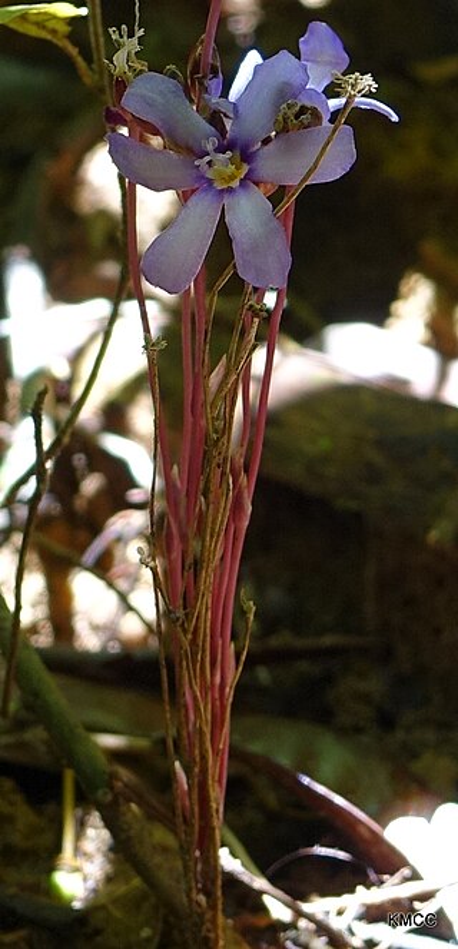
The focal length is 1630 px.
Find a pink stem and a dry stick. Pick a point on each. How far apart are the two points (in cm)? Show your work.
Pink stem: at (268, 368), depth ≈ 20.3 cm
Dry stick: at (166, 474), depth ≈ 20.6 cm
Gap in the image plane ≈ 1.8 cm
Depth gap = 20.6 - 20.3 = 0.3 cm
Total distance = √(gap in the image plane² + depth gap²) = √(1.8² + 0.3²) = 1.8 cm
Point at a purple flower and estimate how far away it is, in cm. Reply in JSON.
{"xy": [228, 168], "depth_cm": 17.9}
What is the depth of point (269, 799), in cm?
27.7
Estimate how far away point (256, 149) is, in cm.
18.1
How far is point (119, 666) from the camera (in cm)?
30.0
